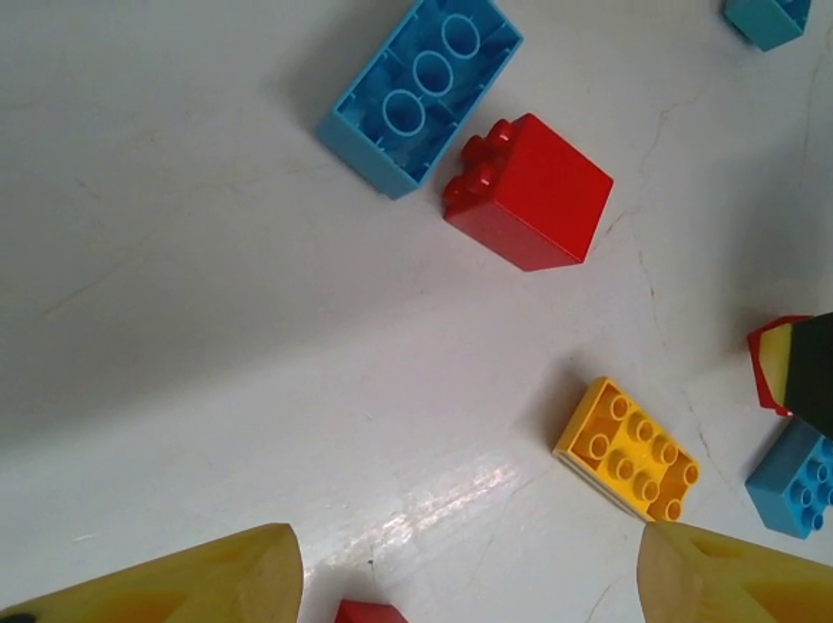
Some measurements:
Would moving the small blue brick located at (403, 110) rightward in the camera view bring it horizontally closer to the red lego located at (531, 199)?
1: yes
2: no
1

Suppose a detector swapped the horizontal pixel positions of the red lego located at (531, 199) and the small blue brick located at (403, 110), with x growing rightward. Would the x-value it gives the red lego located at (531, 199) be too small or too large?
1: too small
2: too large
1

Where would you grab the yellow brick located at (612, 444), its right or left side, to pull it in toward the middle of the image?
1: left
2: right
1

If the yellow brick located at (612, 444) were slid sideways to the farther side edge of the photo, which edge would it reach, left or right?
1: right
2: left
2

